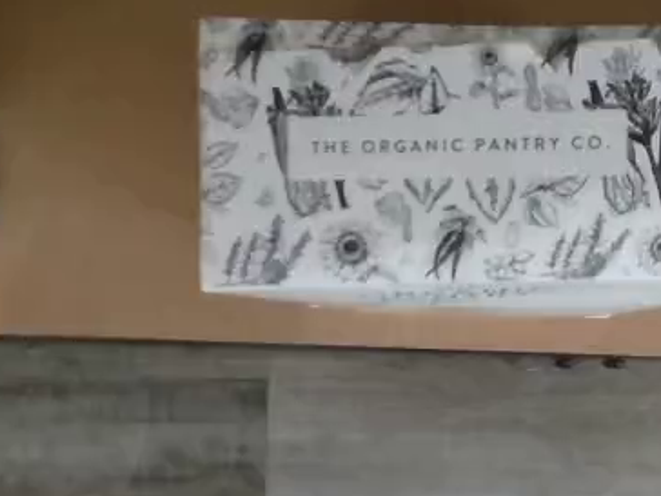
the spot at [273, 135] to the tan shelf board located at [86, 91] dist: 21.9 cm
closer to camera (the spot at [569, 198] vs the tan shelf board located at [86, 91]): the spot at [569, 198]
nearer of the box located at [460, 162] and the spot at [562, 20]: the box located at [460, 162]
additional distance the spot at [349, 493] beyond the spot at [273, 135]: 24.7 cm
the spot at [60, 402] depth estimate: 52.0 cm
